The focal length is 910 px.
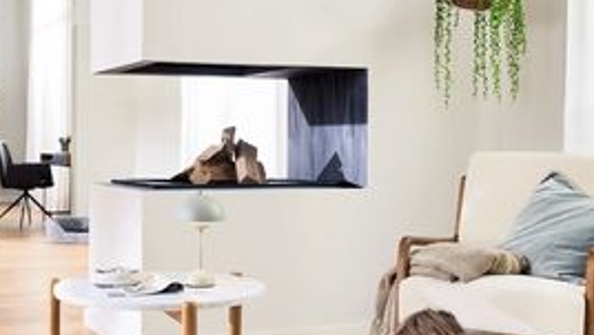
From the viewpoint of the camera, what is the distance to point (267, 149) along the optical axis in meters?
4.46

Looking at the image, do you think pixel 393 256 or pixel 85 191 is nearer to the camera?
pixel 393 256

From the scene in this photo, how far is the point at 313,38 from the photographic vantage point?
374 cm

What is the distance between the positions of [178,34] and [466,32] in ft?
4.36

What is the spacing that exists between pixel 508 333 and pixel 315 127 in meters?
1.63

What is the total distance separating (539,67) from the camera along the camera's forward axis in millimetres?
4126

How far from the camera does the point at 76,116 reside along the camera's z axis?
7.46 m

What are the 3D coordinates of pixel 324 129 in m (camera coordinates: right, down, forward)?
(0.12, -0.17, 4.13)

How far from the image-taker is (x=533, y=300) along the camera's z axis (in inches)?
109

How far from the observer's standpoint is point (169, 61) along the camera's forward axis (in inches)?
135

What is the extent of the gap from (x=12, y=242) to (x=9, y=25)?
515 centimetres

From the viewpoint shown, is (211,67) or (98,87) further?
(98,87)

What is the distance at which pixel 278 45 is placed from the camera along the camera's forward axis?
366cm

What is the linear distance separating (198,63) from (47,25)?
689 centimetres

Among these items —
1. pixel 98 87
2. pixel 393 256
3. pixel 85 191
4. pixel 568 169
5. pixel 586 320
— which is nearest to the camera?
pixel 586 320

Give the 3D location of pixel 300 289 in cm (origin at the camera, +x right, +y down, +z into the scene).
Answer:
(1, 48, 367)

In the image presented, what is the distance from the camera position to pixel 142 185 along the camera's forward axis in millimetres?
3585

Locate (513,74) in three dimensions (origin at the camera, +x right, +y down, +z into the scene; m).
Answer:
(0.87, -0.38, 3.90)

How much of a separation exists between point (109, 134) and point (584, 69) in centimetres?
340

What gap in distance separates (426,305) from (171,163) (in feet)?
6.55

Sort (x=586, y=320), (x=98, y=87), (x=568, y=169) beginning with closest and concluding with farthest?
(x=586, y=320) < (x=568, y=169) < (x=98, y=87)

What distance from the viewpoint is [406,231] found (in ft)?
12.9

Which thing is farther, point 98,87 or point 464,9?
point 98,87
